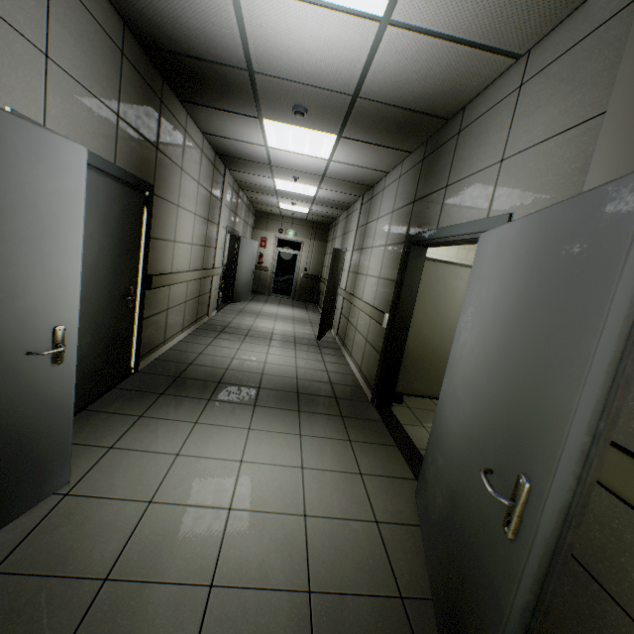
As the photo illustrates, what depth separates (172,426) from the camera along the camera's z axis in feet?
9.44

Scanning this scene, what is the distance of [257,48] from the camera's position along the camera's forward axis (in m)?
2.60

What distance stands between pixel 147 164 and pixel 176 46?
3.65 ft

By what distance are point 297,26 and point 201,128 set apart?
114 inches

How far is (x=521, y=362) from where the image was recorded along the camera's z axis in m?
1.26

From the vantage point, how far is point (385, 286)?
14.5 feet

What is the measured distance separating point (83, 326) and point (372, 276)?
12.7ft

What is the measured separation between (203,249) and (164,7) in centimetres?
394

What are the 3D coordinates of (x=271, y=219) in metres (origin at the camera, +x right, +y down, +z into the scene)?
(-1.81, -3.93, 12.76)

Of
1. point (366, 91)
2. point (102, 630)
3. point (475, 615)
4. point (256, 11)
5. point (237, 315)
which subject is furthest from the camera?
point (237, 315)

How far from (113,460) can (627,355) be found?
2.91 metres

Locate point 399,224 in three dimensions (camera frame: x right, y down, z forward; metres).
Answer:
(1.11, -1.24, 4.25)

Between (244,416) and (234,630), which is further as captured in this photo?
(244,416)

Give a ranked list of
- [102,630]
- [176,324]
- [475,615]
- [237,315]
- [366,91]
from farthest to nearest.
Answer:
[237,315] > [176,324] > [366,91] > [102,630] > [475,615]

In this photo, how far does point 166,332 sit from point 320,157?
3573 mm

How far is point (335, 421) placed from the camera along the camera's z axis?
11.5 feet

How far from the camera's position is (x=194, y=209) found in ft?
16.8

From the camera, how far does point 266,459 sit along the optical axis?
2.65 metres

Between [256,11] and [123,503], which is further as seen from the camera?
[256,11]

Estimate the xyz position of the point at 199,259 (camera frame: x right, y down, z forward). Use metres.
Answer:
(-2.16, -1.07, 5.83)

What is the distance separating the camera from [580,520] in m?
0.90

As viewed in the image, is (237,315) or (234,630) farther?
(237,315)

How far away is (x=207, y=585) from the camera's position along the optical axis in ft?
5.20
